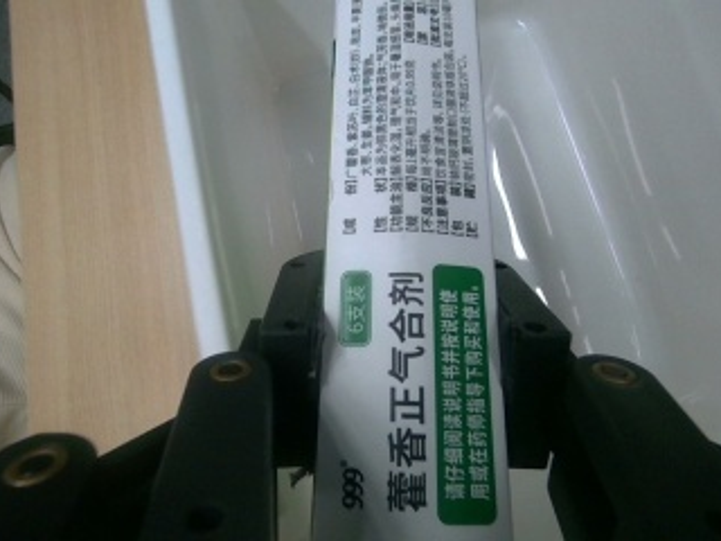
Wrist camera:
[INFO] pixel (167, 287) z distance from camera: 0.26 m
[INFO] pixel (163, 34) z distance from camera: 0.14 m
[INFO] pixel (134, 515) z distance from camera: 0.06 m
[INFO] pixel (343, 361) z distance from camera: 0.08 m
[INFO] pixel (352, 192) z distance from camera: 0.09 m
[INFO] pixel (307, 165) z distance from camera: 0.26 m
